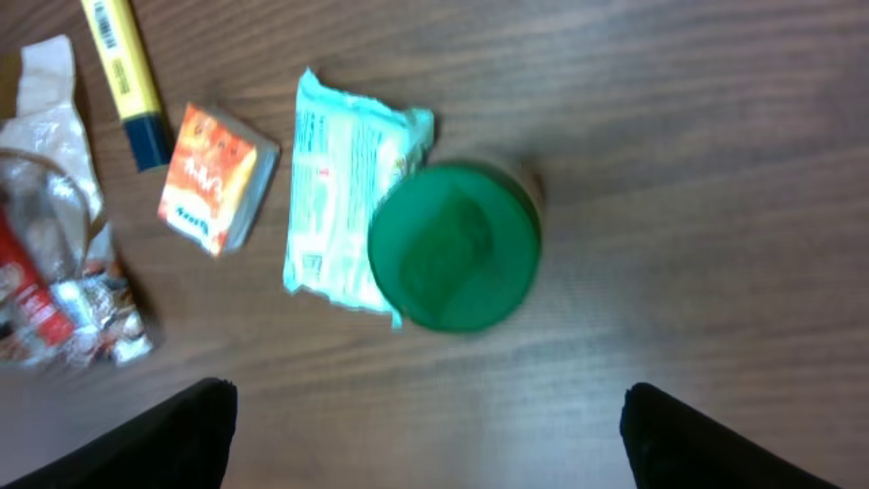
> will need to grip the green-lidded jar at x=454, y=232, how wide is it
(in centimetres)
6.5 centimetres
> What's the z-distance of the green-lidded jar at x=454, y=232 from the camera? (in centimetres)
The camera is 16.2 centimetres from the green-lidded jar at x=454, y=232.
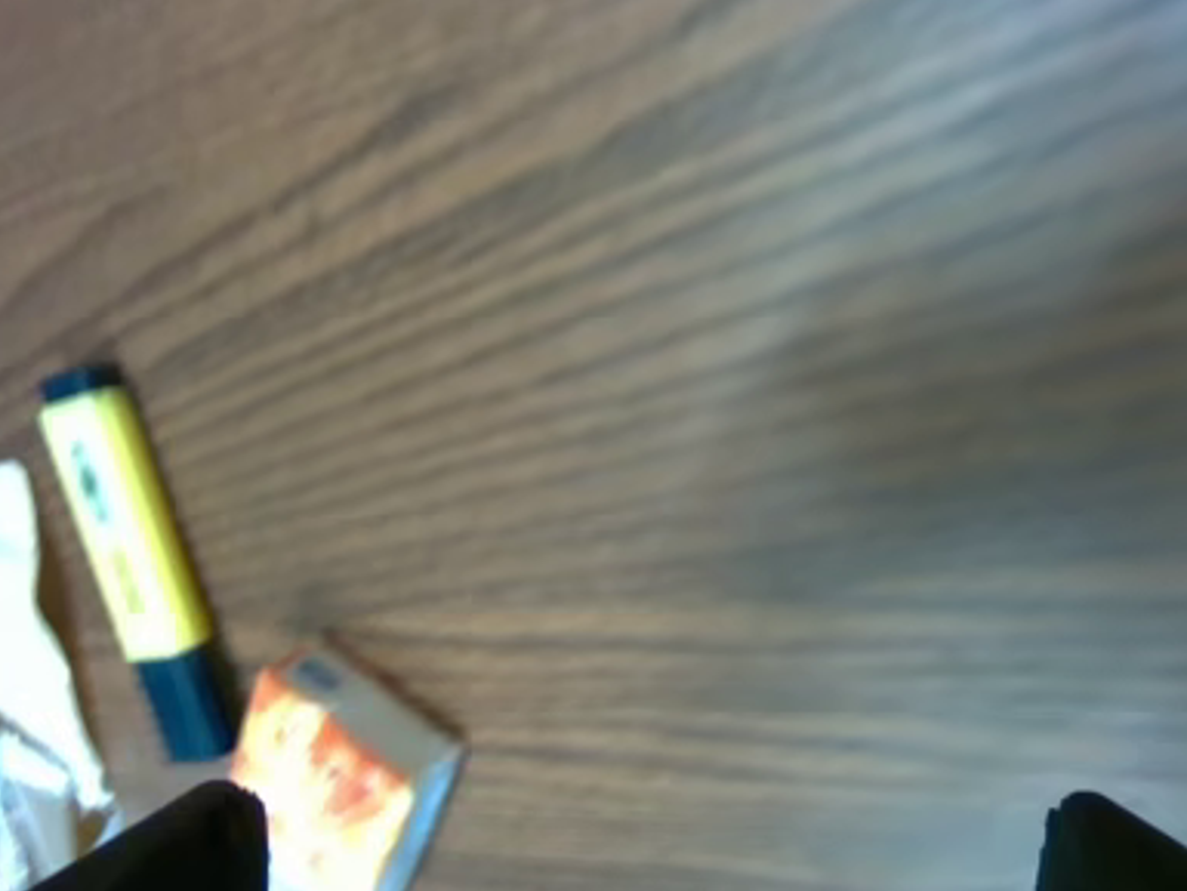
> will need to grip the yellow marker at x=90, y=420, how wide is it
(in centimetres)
2.3 centimetres
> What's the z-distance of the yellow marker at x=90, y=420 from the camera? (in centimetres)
The camera is 26.6 centimetres from the yellow marker at x=90, y=420.
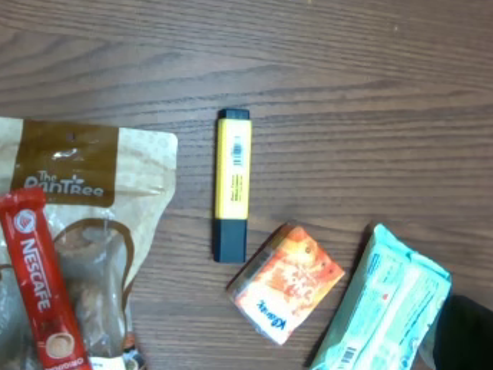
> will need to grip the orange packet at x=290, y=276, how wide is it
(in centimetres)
7.6 centimetres
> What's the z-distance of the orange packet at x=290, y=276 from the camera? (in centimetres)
The camera is 34.5 centimetres from the orange packet at x=290, y=276.
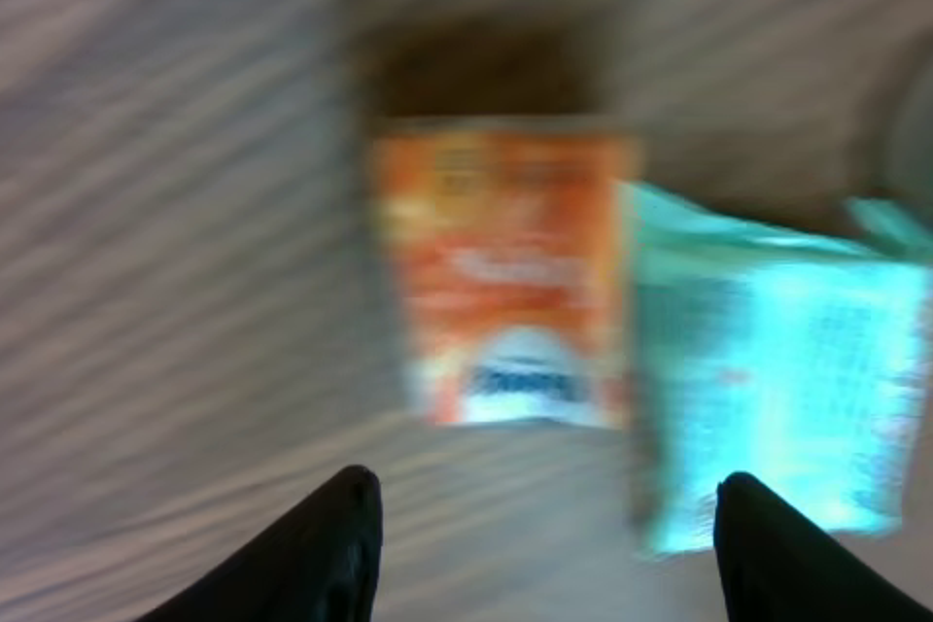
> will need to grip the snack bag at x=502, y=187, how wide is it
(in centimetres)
4.9 centimetres
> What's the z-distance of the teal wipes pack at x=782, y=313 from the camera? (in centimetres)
The camera is 15.2 centimetres from the teal wipes pack at x=782, y=313.
